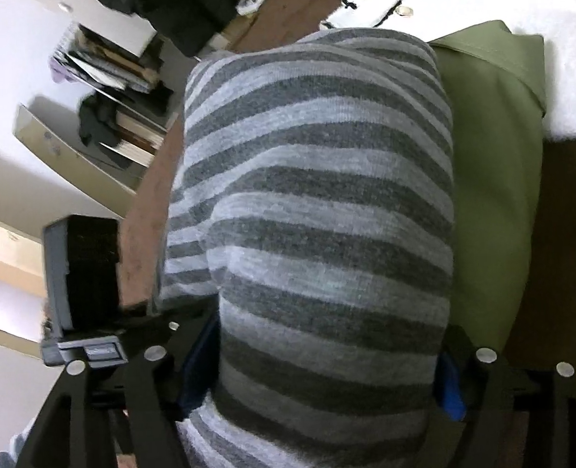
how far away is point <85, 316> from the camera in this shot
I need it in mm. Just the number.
165
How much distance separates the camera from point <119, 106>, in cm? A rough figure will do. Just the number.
162
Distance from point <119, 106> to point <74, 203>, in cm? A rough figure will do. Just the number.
101
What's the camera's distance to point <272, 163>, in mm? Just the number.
83
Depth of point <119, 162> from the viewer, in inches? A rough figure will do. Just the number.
73
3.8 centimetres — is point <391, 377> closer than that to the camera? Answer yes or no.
no
